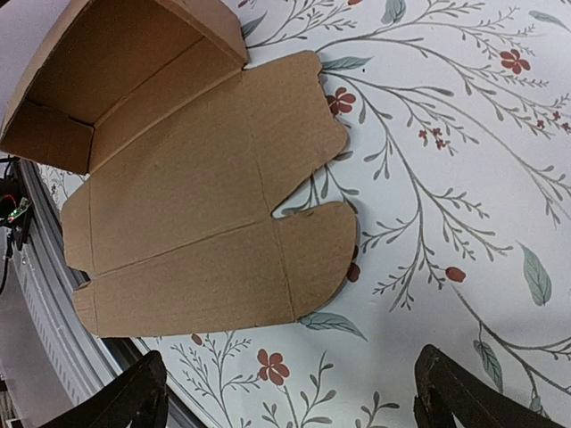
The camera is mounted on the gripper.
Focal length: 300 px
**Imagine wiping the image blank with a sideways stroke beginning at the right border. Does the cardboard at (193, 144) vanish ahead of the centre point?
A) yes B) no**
B

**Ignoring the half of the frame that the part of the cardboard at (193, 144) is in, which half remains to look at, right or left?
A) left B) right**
B

